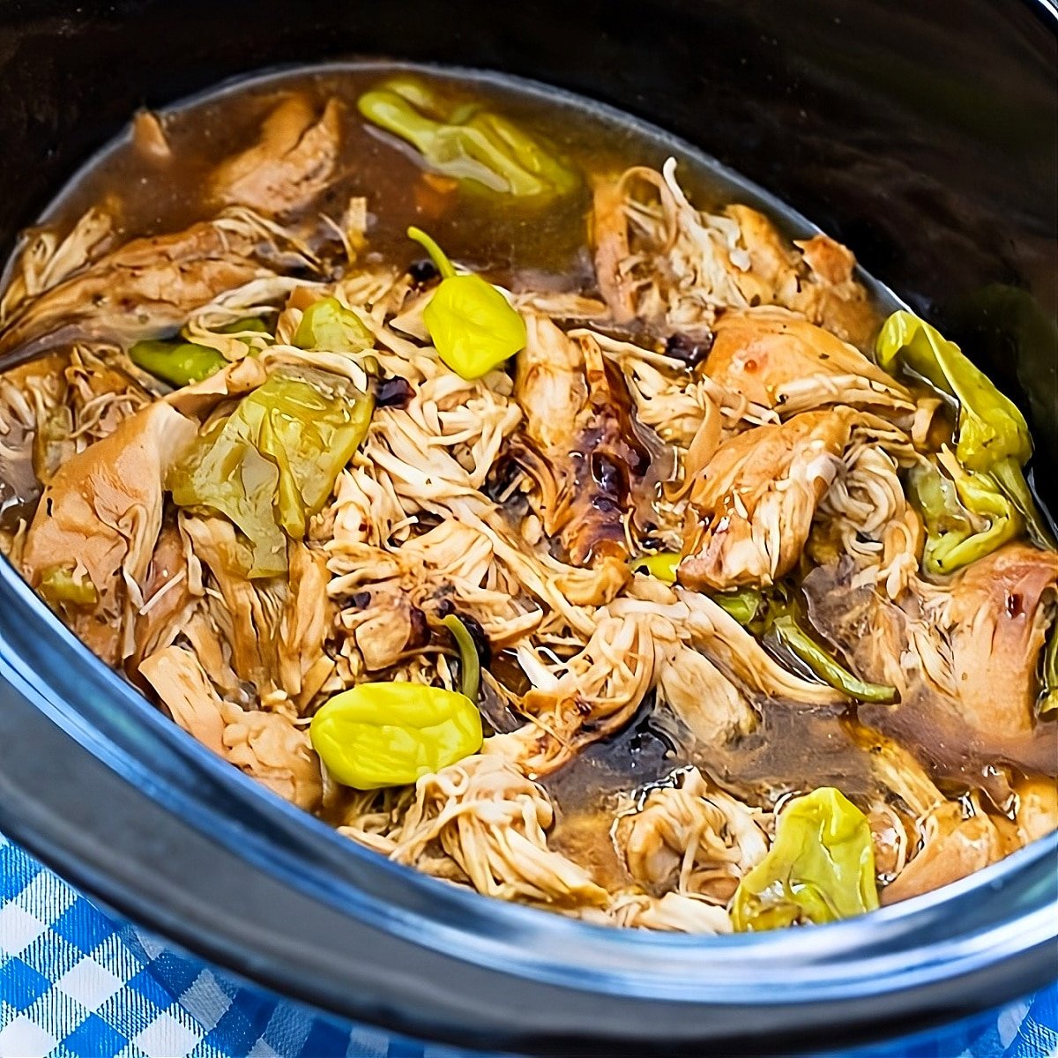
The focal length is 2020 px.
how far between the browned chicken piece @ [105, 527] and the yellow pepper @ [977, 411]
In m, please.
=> 0.209 meters or so.
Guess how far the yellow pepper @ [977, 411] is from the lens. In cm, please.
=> Maybe 49.0 centimeters.
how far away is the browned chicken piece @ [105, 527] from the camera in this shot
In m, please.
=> Its depth is about 0.447 meters.
